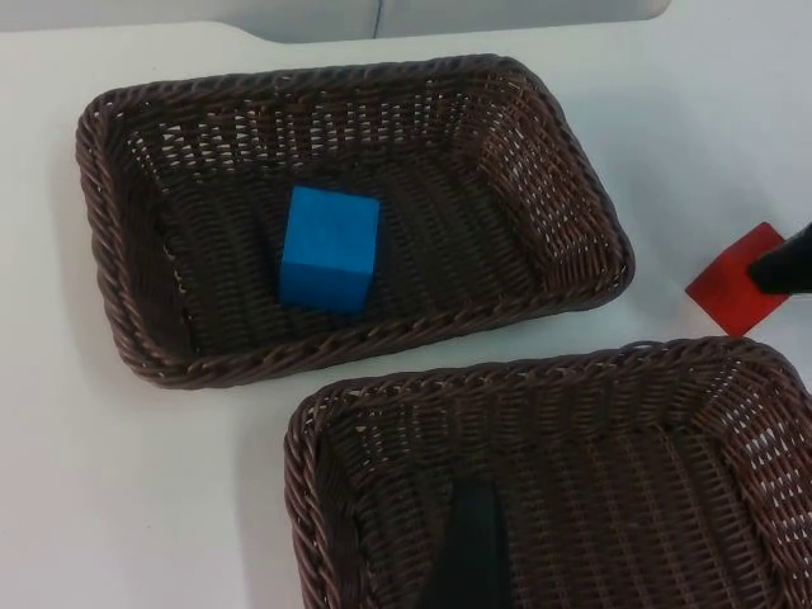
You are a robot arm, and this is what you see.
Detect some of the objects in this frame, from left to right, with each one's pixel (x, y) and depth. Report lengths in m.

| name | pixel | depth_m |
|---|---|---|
| blue cube | [329, 256] | 0.417 |
| brown wicker basket | [495, 215] | 0.525 |
| brown wicker basket | [678, 473] | 0.457 |

